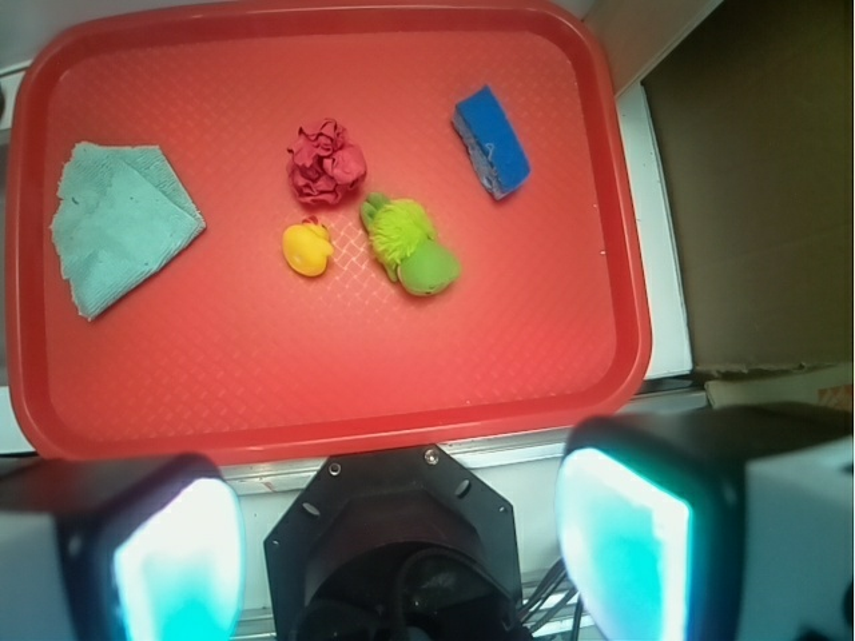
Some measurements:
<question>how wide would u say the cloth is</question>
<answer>3.4 in</answer>
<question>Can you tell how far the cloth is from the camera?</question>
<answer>10.1 in</answer>
